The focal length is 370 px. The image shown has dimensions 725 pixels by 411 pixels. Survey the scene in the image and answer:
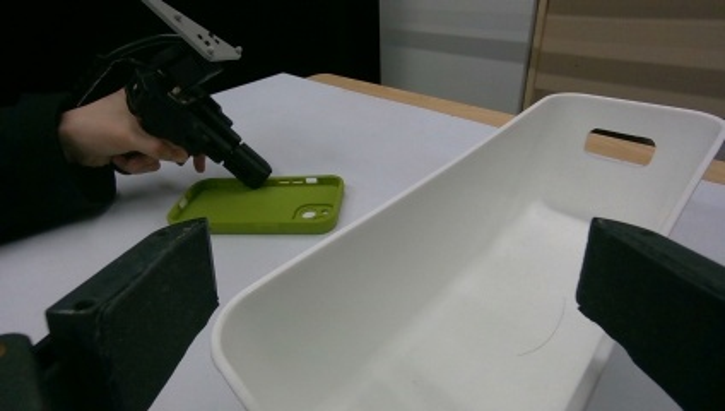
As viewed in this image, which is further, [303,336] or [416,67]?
[416,67]

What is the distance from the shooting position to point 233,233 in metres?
0.313

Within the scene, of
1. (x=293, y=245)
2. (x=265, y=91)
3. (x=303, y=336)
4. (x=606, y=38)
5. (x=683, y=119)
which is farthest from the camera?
(x=606, y=38)

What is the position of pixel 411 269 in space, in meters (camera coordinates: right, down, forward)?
(0.027, 0.035, 0.202)

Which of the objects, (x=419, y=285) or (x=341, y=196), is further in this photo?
(x=341, y=196)

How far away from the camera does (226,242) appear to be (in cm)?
30.6

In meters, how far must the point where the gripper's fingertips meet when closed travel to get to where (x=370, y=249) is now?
0.058

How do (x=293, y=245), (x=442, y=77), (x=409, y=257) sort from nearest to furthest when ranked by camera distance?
(x=409, y=257) < (x=293, y=245) < (x=442, y=77)

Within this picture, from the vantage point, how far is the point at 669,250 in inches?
2.85

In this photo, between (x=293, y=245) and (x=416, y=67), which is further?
(x=416, y=67)

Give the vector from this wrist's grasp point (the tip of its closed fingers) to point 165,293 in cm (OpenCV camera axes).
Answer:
(-4.5, 1.0, -4.4)

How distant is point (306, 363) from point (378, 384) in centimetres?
4.9

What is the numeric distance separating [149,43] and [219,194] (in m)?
0.142

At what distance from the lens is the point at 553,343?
205mm

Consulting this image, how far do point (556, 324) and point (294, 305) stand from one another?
158 mm

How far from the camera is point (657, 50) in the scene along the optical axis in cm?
112.6

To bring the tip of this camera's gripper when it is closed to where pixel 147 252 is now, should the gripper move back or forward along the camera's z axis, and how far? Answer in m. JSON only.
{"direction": "back", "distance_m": 0.043}

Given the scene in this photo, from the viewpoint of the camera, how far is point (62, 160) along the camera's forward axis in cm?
31.4

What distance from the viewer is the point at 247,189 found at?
1.213 feet

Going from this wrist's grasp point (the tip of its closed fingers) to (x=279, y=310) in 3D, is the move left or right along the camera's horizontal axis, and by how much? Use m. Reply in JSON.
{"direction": "left", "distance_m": 0.040}

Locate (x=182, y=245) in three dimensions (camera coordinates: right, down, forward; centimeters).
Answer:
(-3.6, 0.8, 7.4)

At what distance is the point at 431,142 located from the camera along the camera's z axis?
1.408 ft

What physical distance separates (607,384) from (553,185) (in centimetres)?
15.3

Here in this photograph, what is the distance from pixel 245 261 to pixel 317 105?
351 millimetres

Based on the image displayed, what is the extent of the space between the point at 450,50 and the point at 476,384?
5.189 feet

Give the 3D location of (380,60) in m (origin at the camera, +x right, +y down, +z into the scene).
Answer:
(0.091, -0.699, 1.801)

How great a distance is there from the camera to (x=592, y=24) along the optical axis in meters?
1.213
